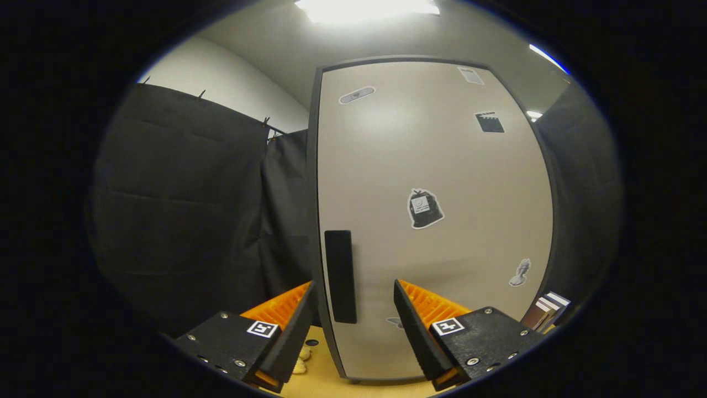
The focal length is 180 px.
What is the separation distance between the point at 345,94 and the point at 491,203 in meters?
0.284

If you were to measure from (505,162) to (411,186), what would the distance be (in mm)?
142

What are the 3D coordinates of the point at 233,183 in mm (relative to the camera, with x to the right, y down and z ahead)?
(-789, -163, 945)

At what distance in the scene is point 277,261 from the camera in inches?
40.16

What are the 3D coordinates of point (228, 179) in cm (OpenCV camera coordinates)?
(-80.7, -18.9, 91.5)

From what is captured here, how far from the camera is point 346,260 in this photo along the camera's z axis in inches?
7.68

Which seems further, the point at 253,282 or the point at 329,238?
the point at 253,282

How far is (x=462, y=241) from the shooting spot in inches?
7.33

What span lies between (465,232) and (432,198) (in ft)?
0.209

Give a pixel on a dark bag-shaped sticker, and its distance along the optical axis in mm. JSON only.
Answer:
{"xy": [424, 209], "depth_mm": 202}

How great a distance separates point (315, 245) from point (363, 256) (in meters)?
0.064

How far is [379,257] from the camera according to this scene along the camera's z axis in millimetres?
211

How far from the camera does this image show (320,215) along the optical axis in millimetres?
234

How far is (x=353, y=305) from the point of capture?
190mm

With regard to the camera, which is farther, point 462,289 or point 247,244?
point 247,244

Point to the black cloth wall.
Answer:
(188, 210)

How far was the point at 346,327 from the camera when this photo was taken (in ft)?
0.677

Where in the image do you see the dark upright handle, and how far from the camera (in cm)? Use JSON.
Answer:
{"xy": [340, 275], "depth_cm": 19.7}

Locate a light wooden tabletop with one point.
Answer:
(325,381)

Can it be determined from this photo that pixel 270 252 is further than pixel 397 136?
Yes

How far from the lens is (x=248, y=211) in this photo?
1024 millimetres
